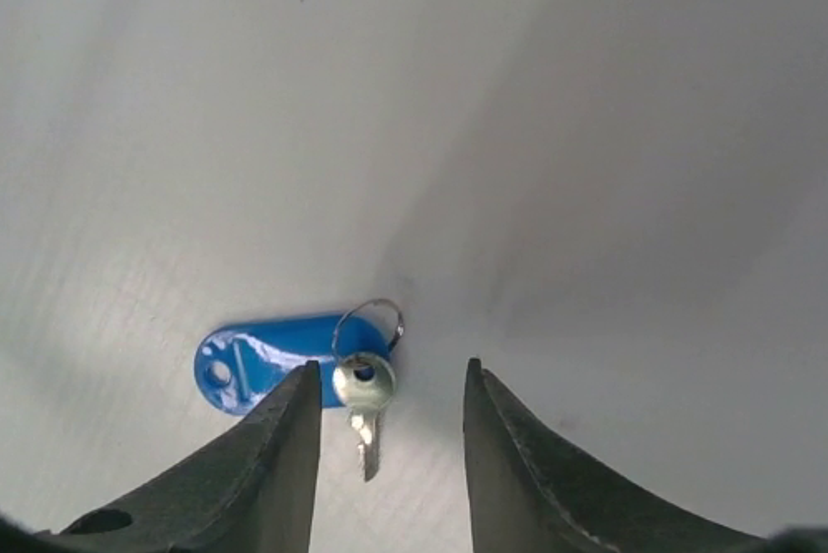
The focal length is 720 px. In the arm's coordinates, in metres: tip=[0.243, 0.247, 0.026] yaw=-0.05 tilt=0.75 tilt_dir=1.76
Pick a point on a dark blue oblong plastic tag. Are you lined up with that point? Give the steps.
Dark blue oblong plastic tag: at (253, 352)
Where the gripper would land if lowered vertically: (407, 362)
Offset right in the image ≈ -0.037 m
Offset up in the image ≈ 0.001 m
Image right, in the arm's axes = (cos(yaw), sin(yaw)) = (cos(-0.05), sin(-0.05)) = (0.999, -0.050)
Image up, in the arm's axes = (-sin(yaw), cos(yaw)) = (0.050, 0.999)
Move = offset right × image right + offset up × image up = -0.037 × (0.999, -0.050) + 0.001 × (0.050, 0.999) = (-0.037, 0.003) m
Target = tip + move = (0.243, 0.247) + (-0.037, 0.003) = (0.206, 0.250) m
Distance to move = √((-0.037)² + 0.003²) = 0.037 m
Lined up (within 0.02 m)? 0.037 ≥ 0.02, so no
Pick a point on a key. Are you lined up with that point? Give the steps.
Key: at (364, 377)
Where the gripper would land if lowered vertically: (407, 362)
Offset right in the image ≈ -0.010 m
Offset up in the image ≈ -0.003 m
Image right, in the arm's axes = (cos(yaw), sin(yaw)) = (cos(-0.05), sin(-0.05)) = (0.999, -0.050)
Image up, in the arm's axes = (-sin(yaw), cos(yaw)) = (0.050, 0.999)
Move = offset right × image right + offset up × image up = -0.010 × (0.999, -0.050) + (-0.003) × (0.050, 0.999) = (-0.010, -0.002) m
Target = tip + move = (0.243, 0.247) + (-0.010, -0.002) = (0.233, 0.245) m
Distance to move = √((-0.010)² + (-0.002)²) = 0.010 m
Lined up (within 0.02 m)? 0.010 < 0.02, so yes
